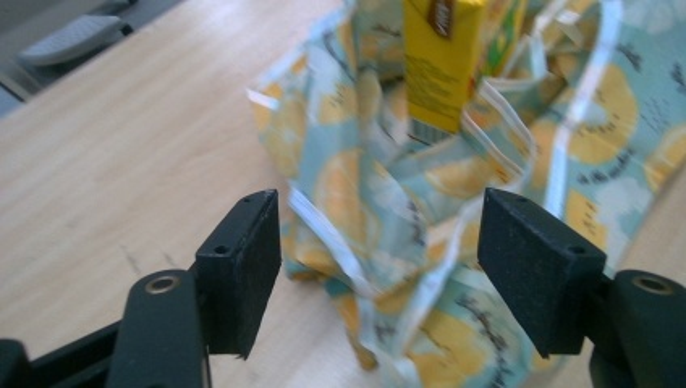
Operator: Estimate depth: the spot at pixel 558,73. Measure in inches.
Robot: The depth is 8.1 inches.
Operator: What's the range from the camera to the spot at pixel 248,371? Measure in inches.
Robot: That's 7.4 inches.
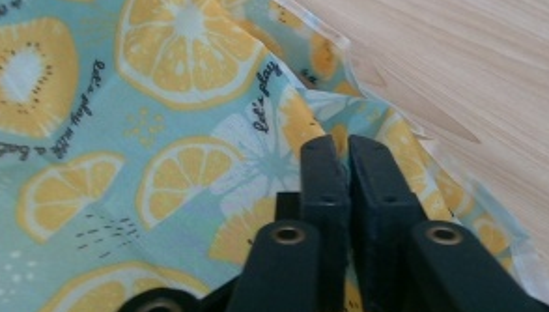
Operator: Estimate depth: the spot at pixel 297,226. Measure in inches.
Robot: The depth is 2.9 inches.
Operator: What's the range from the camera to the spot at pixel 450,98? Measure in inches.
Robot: That's 10.2 inches.
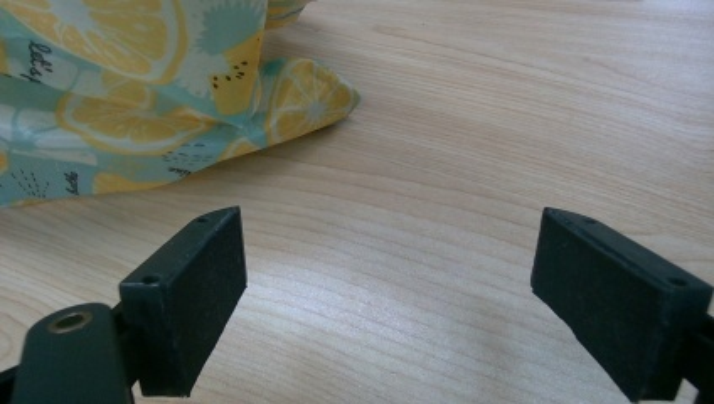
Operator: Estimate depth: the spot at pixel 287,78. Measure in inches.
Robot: The depth is 6.5 inches.
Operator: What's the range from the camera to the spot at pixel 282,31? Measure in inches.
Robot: That's 9.0 inches.
